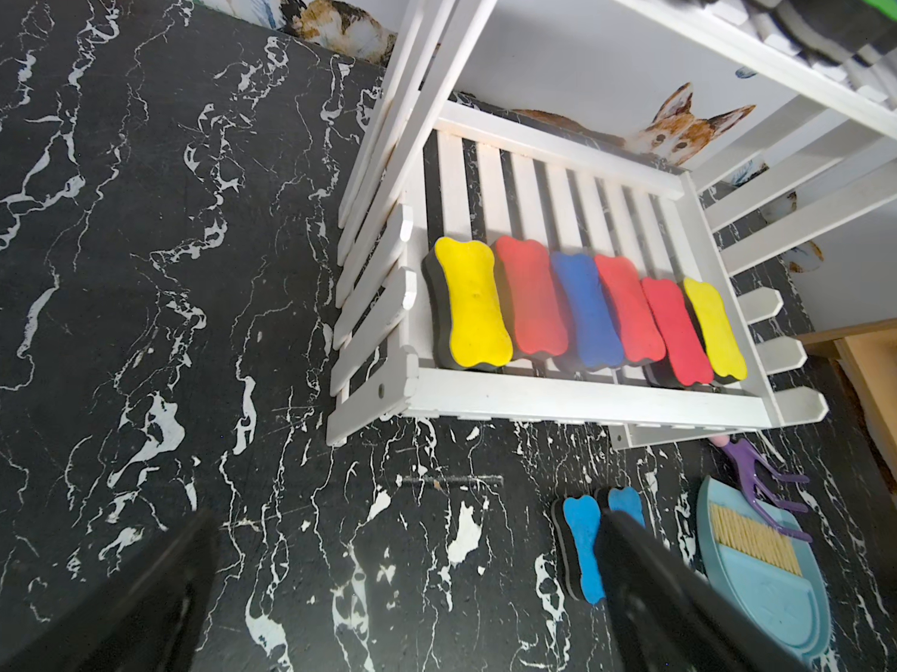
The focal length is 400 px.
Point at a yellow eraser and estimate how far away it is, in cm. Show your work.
Pixel: (717, 335)
Edge pixels: (697, 281), (734, 380)
Size in pixels = sqrt((734 - 697)^2 + (380 - 281)^2) = 106 px
True size: about 7.1 cm
Distance = focal length * true size / size in pixels = 400 * 7.1 / 106 = 26.8 cm
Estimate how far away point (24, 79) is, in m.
0.331
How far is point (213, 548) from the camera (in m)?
0.100
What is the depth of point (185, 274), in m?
0.316
